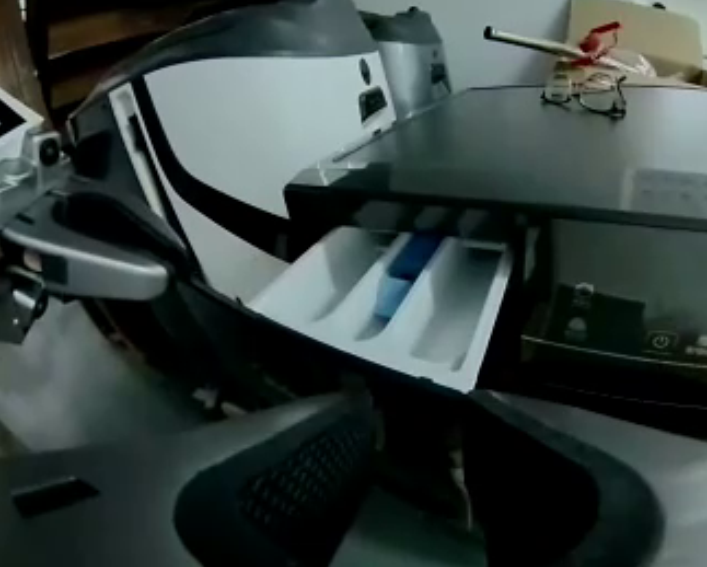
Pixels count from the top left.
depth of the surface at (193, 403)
Looks like 47.1 inches.
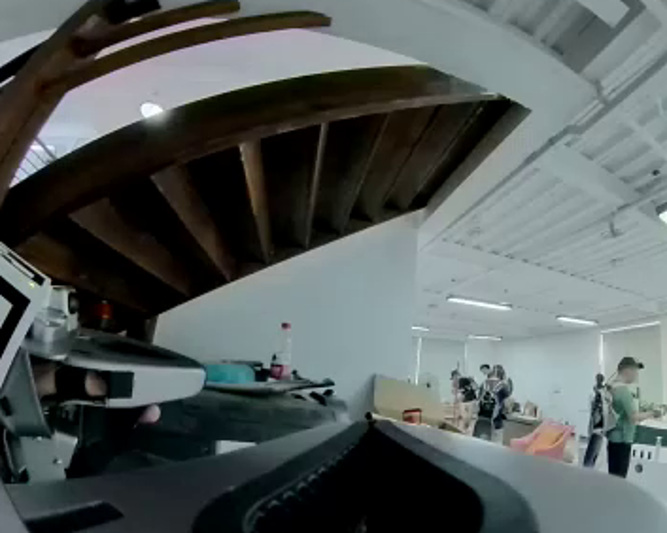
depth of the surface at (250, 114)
Looks like 30.2 inches.
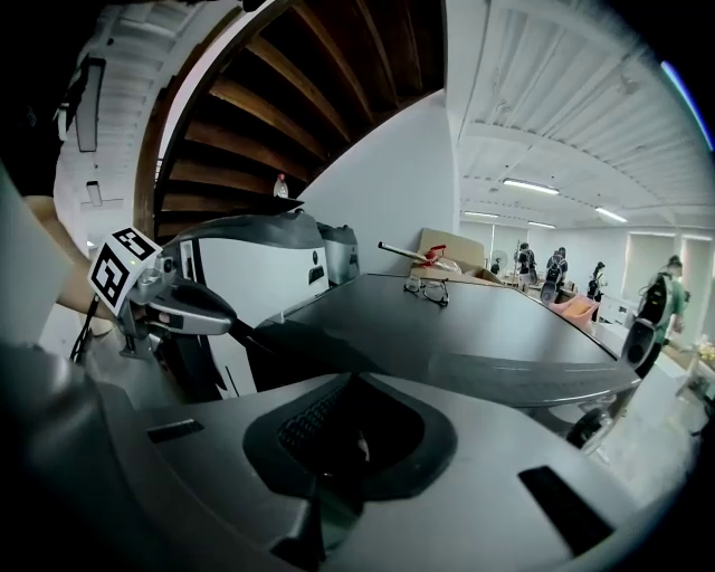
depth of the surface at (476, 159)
Looks like 79.3 inches.
